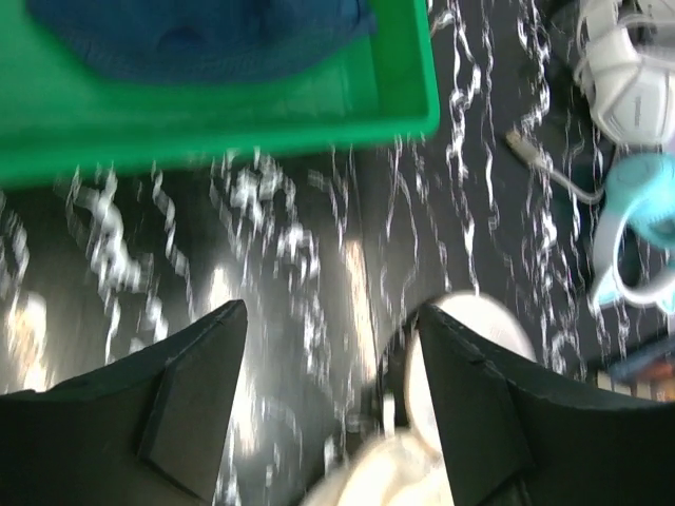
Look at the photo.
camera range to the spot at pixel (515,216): 45.2cm
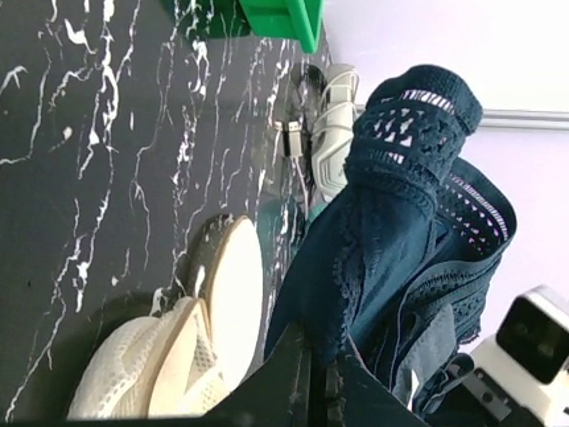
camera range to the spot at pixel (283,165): 66.2cm
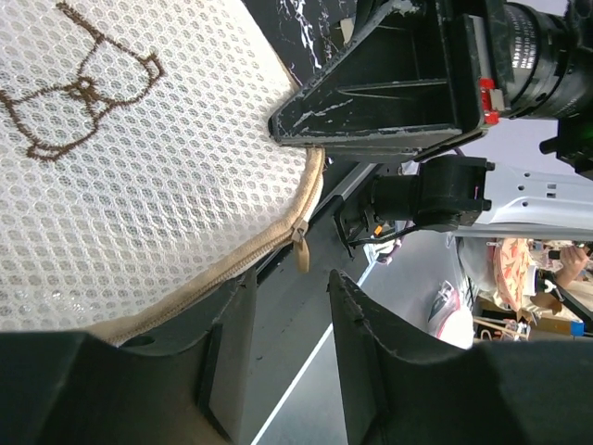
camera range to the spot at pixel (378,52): 16.2cm
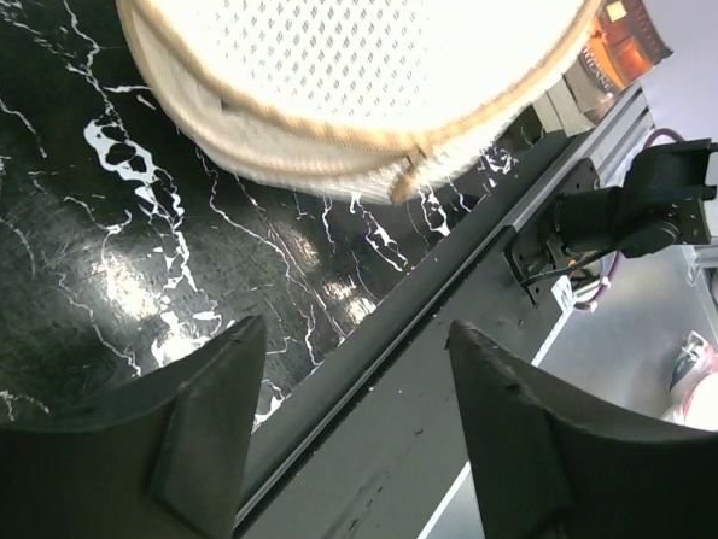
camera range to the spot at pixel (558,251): 48.2cm
